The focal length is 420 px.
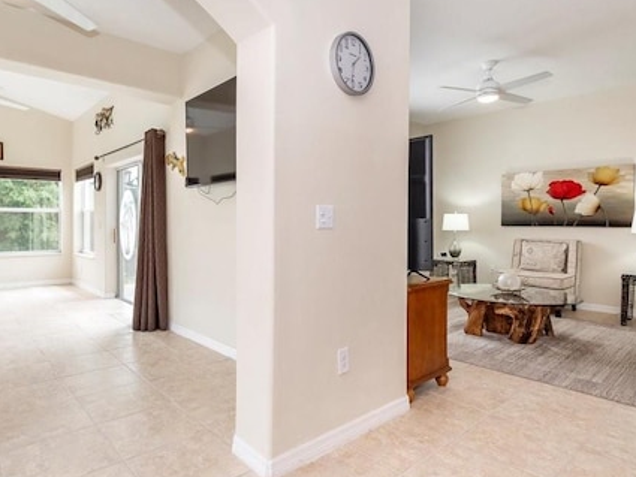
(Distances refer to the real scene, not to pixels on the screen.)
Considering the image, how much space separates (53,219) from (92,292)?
1.86 meters

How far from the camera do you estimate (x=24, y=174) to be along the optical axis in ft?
21.8

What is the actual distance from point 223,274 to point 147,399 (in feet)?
3.98

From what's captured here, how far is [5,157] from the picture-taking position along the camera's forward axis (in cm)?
644

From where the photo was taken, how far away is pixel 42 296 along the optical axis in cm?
598

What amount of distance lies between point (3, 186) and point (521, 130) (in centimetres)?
805

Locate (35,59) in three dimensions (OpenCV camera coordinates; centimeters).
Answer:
(-220, -140, 306)

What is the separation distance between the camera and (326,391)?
203 cm

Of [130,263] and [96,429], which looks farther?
[130,263]

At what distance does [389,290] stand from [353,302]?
303 millimetres

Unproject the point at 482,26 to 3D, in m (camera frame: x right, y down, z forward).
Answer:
(1.37, -1.79, 3.63)

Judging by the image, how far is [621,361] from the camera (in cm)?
351

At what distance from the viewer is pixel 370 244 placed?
7.24ft

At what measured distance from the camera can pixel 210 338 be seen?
3.69 meters

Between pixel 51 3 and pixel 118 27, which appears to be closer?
pixel 51 3

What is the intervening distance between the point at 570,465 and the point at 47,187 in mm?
7996

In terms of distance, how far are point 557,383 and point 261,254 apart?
240 cm

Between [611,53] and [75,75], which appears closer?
[75,75]

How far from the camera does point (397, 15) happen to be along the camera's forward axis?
2.36 metres

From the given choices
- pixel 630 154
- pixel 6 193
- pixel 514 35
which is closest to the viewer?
pixel 514 35

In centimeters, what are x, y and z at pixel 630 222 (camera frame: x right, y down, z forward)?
(361, -19, 517)

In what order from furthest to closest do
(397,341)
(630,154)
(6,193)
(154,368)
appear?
(6,193), (630,154), (154,368), (397,341)

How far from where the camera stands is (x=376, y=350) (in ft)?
7.44
